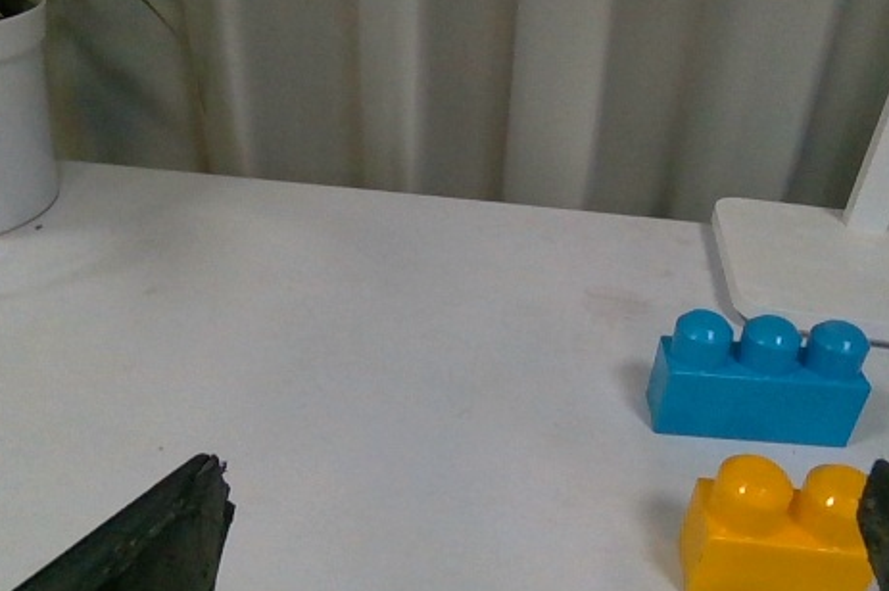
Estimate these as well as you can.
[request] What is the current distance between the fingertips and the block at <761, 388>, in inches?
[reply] Approximately 11.2 in.
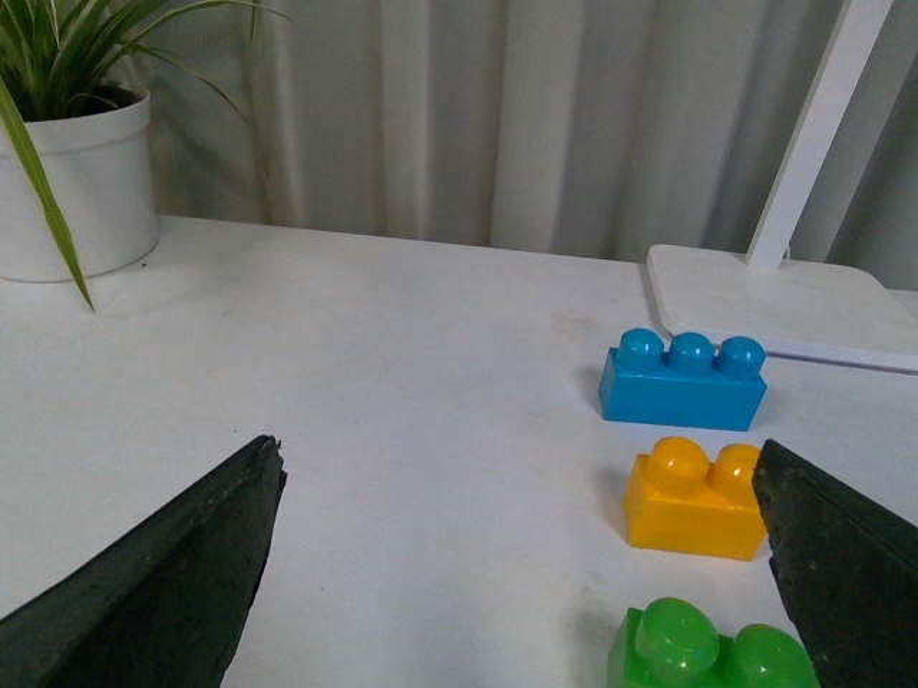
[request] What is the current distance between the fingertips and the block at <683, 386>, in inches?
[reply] Approximately 11.2 in.
